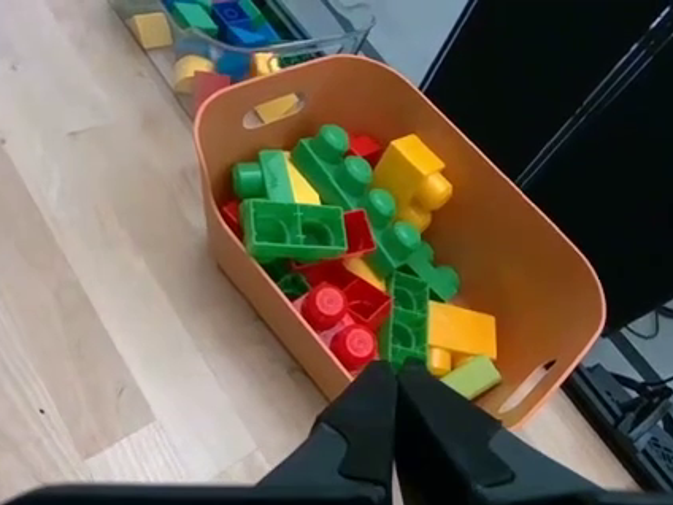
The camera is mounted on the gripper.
the big yellow block at (462, 327) grip opening ... 4cm.
range to the red block at (364, 148) ... 42cm.
camera-to-orange tub distance ... 39cm.
